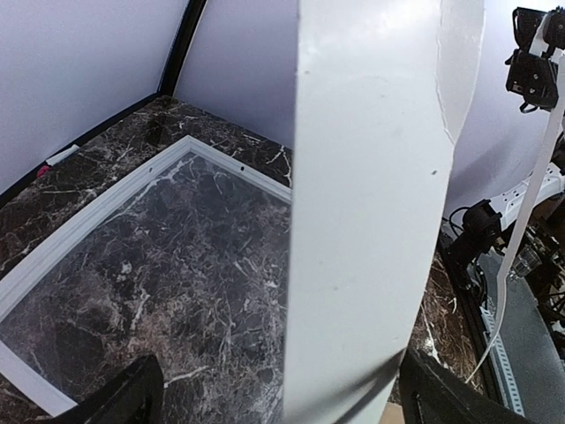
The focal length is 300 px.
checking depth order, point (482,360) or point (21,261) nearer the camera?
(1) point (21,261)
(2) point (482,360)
1
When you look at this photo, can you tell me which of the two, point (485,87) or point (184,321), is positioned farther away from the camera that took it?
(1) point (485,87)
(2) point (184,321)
1
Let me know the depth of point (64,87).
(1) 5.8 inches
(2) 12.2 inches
2
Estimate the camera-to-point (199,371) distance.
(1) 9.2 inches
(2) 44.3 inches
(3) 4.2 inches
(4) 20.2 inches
1
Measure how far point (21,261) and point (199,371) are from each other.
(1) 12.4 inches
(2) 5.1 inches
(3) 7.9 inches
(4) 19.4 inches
3
